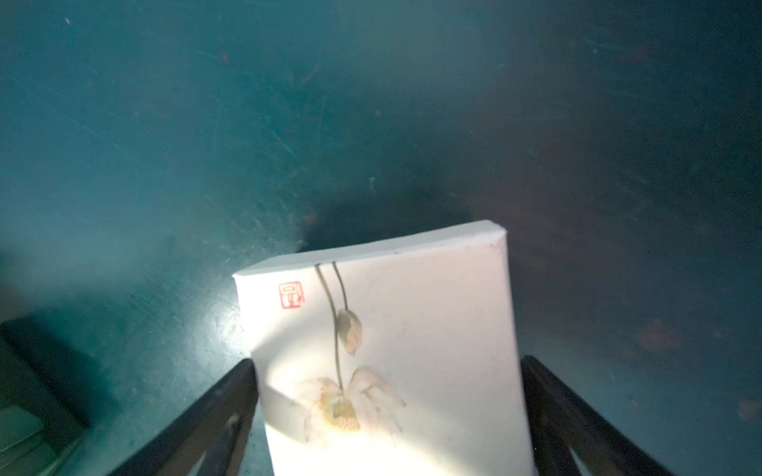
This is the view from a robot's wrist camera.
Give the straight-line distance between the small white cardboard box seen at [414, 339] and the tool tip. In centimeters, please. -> about 3.3 cm
